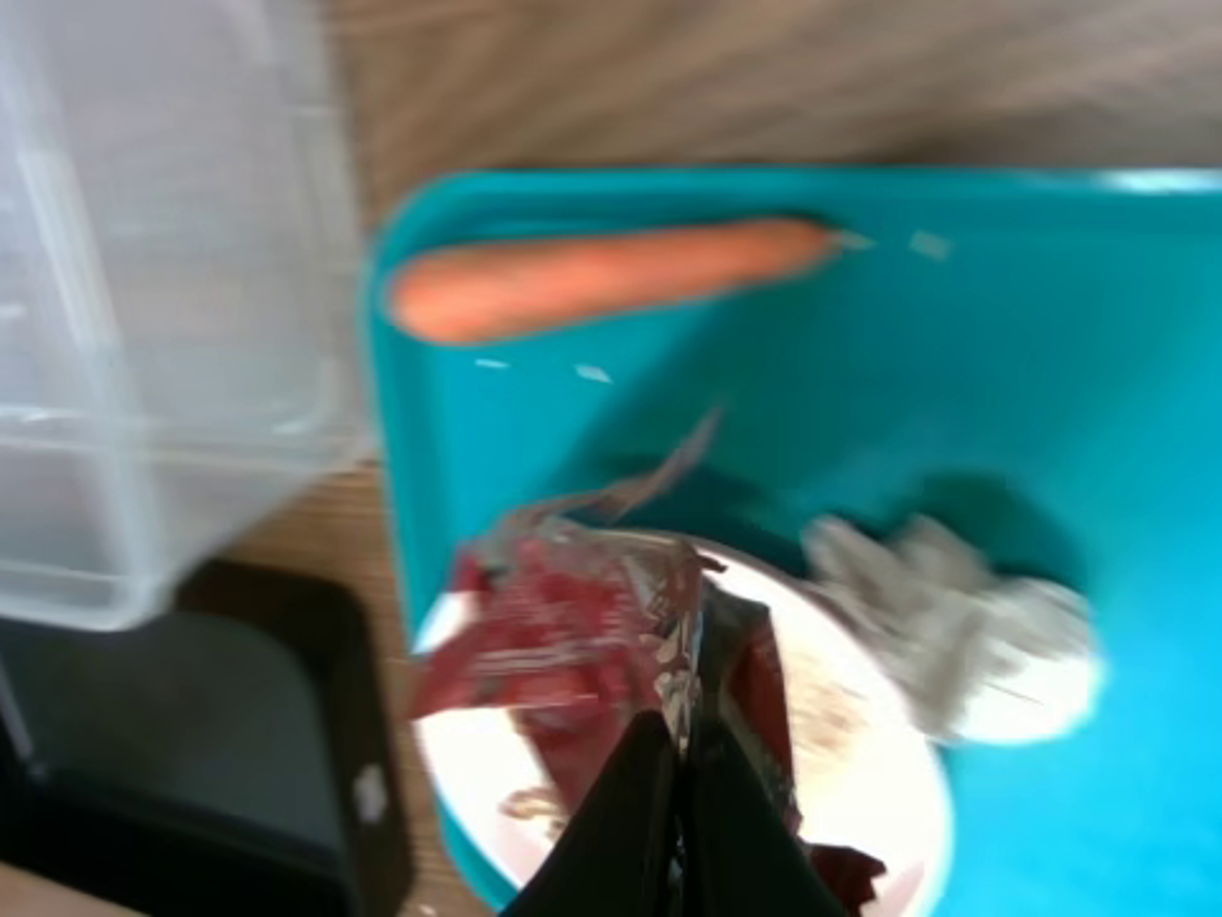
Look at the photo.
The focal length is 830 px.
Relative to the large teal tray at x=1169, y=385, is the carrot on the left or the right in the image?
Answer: left
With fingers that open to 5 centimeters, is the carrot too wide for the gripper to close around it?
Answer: Nope.
